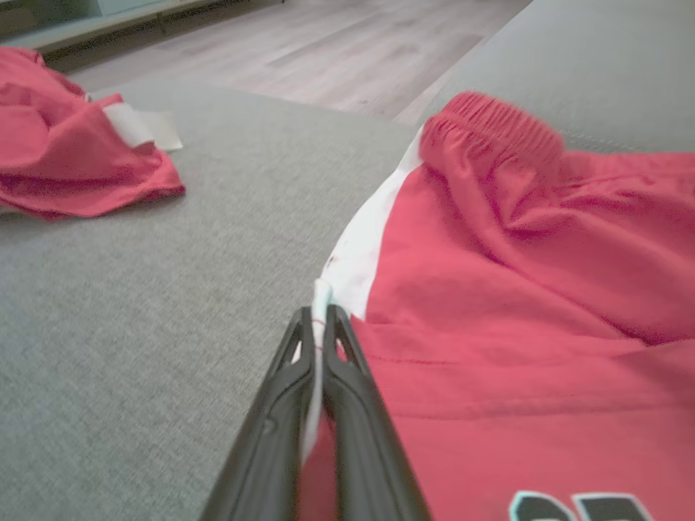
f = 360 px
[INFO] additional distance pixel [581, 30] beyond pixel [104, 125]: 36 centimeters
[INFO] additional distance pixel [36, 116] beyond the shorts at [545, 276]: 7 centimeters
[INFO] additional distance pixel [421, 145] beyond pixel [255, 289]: 4 centimeters
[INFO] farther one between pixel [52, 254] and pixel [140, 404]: pixel [52, 254]
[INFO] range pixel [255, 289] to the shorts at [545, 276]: 12 centimeters
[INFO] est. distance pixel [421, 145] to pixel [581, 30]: 55 centimeters
